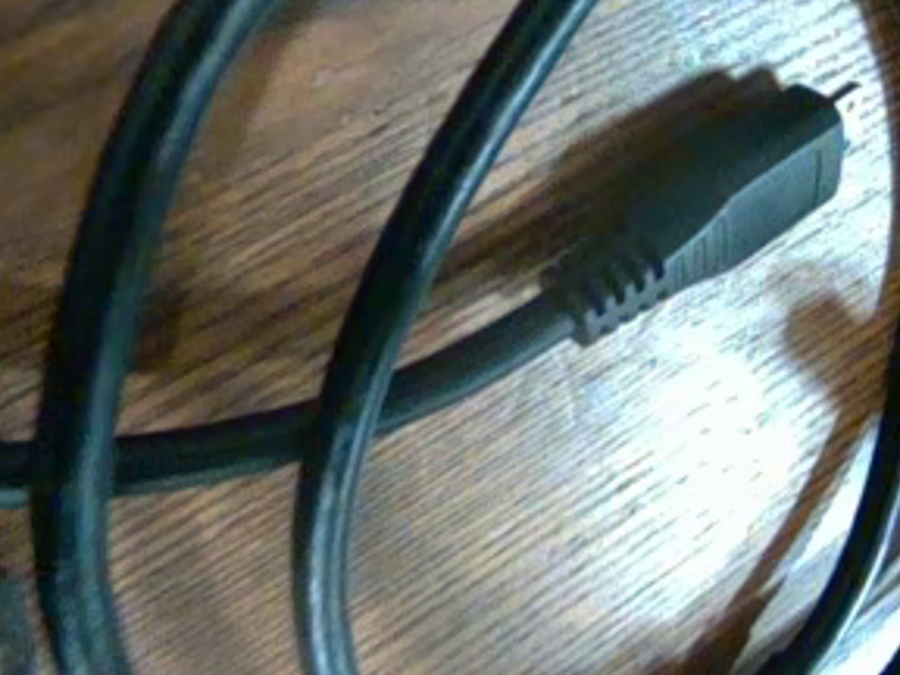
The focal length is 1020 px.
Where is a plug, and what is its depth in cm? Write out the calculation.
Pixel: (745, 176)
Edges: (550, 293), (843, 125)
Size in the image = sqrt((843 - 550)^2 + (293 - 125)^2) = 338 px
Actual size: about 4.0 cm
Depth = focal length * actual size / size in the image = 1020 * 4.0 / 338 = 12.1 cm
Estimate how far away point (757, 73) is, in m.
0.12
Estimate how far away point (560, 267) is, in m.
0.11
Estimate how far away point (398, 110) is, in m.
0.10
